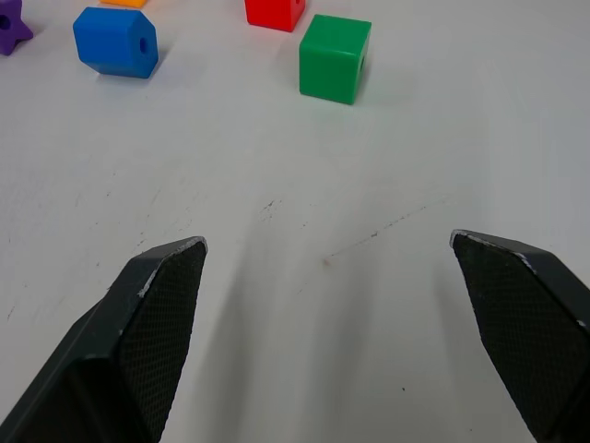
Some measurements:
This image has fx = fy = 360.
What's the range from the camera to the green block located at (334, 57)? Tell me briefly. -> Roughly 0.165 meters.
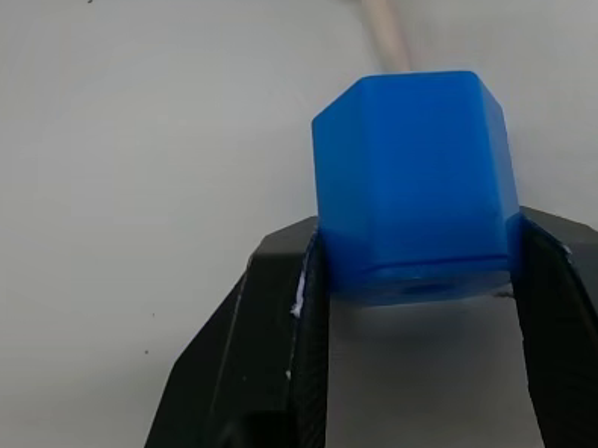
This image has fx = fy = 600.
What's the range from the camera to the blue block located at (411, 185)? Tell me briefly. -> Roughly 0.079 meters.
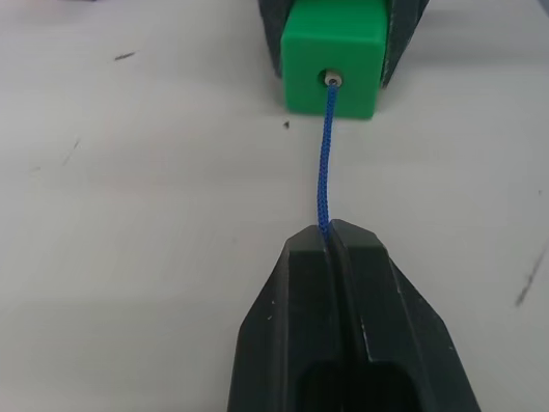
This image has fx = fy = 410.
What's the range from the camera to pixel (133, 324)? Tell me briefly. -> Roughly 0.096 meters.
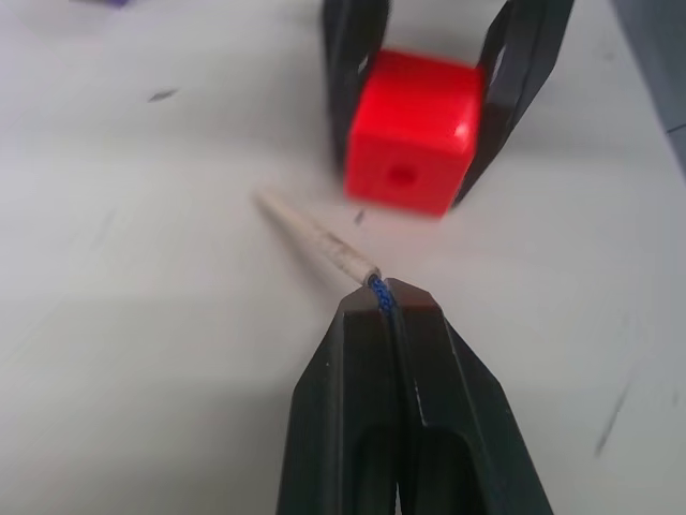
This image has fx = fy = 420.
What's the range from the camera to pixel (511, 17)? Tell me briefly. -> Roughly 0.101 meters.
